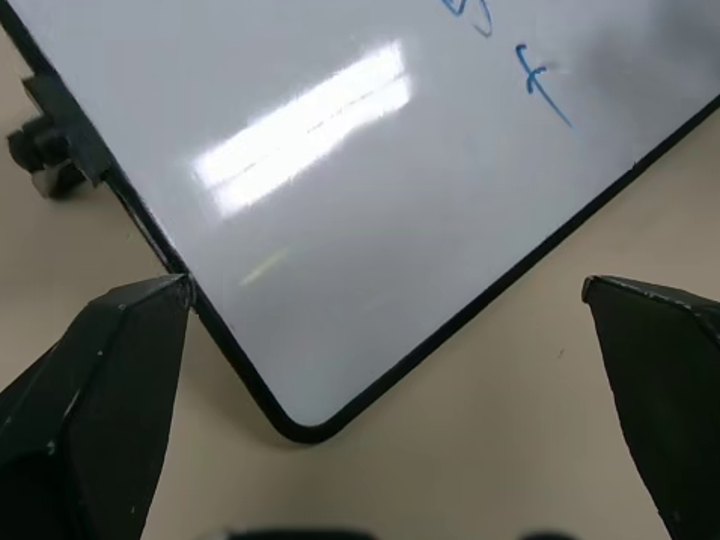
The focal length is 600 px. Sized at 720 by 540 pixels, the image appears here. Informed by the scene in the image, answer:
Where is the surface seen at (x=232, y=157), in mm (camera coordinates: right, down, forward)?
(-38, -34, 175)

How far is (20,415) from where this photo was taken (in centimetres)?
6.1

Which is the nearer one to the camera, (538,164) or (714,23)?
(538,164)

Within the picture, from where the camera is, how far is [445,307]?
195 mm

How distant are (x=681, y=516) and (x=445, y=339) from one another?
115 millimetres

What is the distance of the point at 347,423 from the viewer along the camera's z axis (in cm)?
17.9

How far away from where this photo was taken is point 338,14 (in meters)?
0.19

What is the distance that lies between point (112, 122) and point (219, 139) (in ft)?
0.10

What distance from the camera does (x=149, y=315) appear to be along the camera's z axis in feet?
0.27

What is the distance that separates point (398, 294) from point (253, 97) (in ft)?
0.25

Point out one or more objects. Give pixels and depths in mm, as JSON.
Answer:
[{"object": "black knob", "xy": [42, 152], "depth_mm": 153}]

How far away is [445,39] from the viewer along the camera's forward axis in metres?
0.21

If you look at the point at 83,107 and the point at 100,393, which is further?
the point at 83,107

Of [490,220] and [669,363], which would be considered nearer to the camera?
[669,363]

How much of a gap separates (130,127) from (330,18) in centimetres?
7.6

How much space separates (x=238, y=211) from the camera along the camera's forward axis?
0.572 feet

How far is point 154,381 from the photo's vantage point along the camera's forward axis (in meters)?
0.08

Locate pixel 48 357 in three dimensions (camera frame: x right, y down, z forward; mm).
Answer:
(-36, 10, 68)
